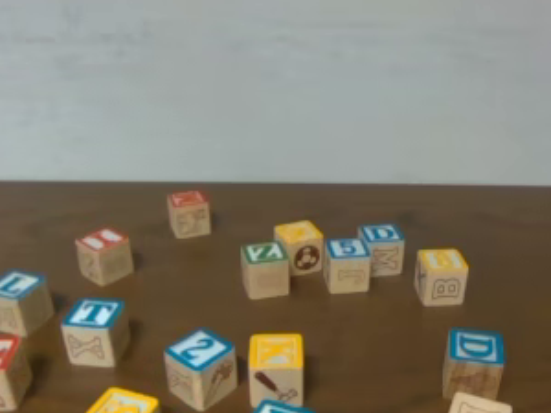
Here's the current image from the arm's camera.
### When the yellow-faced cube at (439, 274) is moved to the patterned cube at (199, 358), is the motion up or down in the image?
(A) down
(B) up
A

### Is the yellow-faced cube at (439, 274) less wide than 15 mm?
(A) No
(B) Yes
A

### For a robot that picked up the yellow-faced cube at (439, 274), which way would it carry it to reach the patterned cube at (199, 358), left or right in the frame?
(A) left
(B) right
A

### Does the patterned cube at (199, 358) measure less than 20 mm in width?
(A) No
(B) Yes
A

